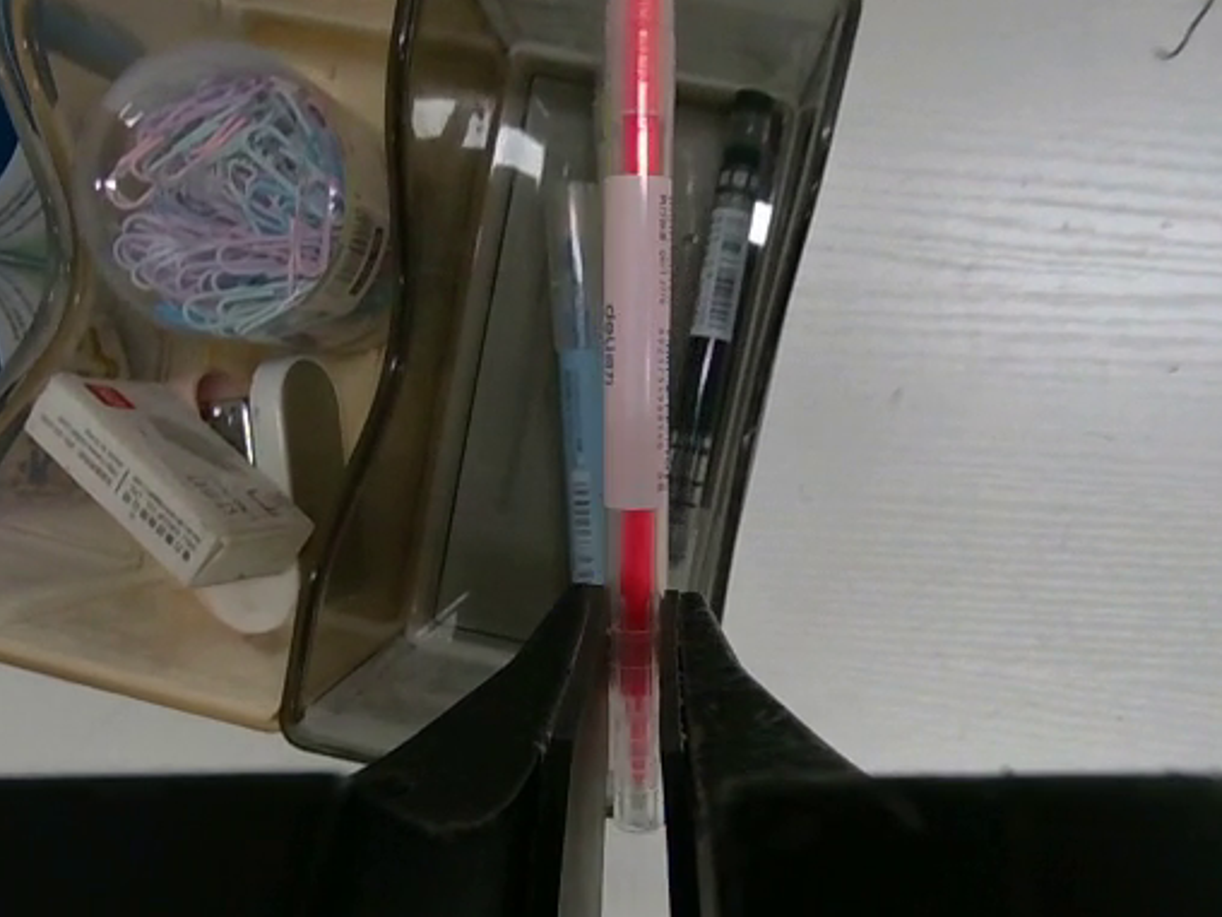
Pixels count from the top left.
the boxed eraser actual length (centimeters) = 6.0
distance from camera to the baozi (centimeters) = can't see any baozi
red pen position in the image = (x=636, y=205)
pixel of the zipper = can't see any zipper
